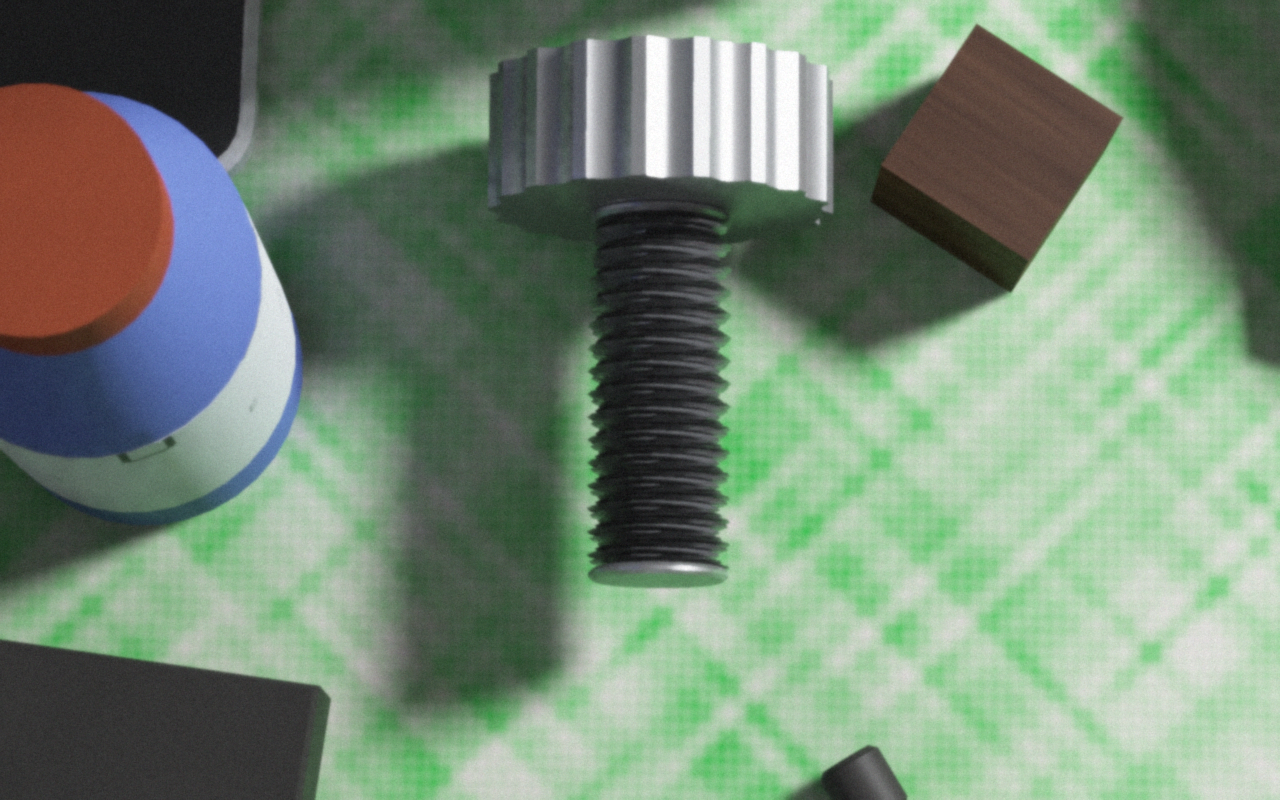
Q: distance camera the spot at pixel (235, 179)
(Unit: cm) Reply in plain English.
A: The camera is 56.7 cm from the spot at pixel (235, 179).
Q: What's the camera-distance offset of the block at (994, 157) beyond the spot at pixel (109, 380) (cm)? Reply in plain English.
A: Just about 7.2 cm.
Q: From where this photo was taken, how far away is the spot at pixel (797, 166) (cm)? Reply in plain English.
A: Approximately 52.8 cm.
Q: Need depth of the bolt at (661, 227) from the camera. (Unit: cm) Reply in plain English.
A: It's 53.5 cm away.
